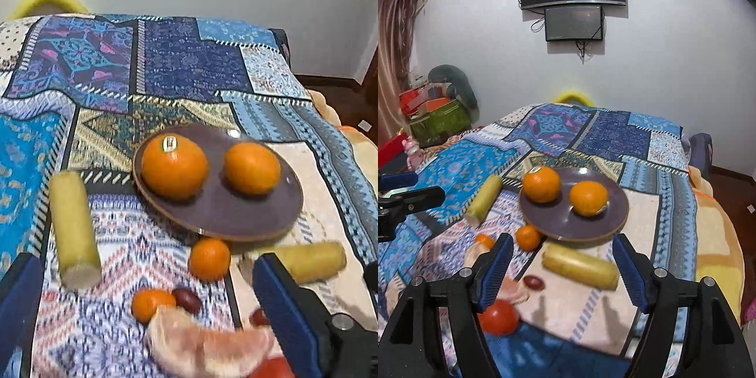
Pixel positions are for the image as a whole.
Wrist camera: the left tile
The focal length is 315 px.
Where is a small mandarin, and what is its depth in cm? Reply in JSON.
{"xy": [209, 259], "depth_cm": 25.3}
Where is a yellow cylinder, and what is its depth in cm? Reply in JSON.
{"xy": [314, 262], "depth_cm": 25.2}
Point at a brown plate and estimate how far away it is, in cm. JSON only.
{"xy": [250, 222], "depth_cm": 30.0}
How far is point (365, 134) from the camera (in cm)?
156.1
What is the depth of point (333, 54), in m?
1.72
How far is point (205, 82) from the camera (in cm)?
52.3
